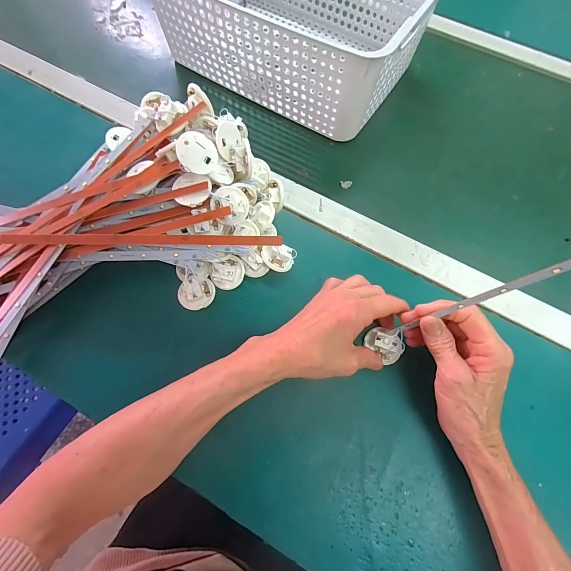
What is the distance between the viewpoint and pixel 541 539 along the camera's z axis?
22.2 centimetres

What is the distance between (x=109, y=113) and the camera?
0.434 meters

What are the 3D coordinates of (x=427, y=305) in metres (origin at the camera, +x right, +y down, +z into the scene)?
(0.127, 0.018, 0.277)

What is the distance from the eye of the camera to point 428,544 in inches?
10.45

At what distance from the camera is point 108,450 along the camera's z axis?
0.237 m

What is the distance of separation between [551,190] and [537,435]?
0.319m

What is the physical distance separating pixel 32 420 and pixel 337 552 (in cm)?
58.1

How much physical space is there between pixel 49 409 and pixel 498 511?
2.222 ft

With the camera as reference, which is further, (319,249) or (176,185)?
(319,249)

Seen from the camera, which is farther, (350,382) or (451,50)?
(451,50)

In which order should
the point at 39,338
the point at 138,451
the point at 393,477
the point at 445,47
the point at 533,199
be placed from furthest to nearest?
the point at 445,47
the point at 533,199
the point at 39,338
the point at 393,477
the point at 138,451

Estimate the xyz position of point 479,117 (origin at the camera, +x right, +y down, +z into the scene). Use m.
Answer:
(0.283, -0.247, 0.455)

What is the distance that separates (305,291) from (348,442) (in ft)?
0.513

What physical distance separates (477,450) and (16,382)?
0.738 metres

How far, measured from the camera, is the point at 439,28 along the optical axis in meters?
0.516

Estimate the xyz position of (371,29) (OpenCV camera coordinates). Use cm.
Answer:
(14.0, -41.3, 50.2)

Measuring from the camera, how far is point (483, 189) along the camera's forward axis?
1.371ft

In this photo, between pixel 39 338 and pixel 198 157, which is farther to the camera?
pixel 39 338

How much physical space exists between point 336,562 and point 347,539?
0.019 metres

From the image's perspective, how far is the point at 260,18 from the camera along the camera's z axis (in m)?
0.333

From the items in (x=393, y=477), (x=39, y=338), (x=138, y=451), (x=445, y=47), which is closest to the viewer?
(x=138, y=451)

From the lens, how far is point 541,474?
0.941 feet

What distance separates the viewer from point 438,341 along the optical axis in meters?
0.269
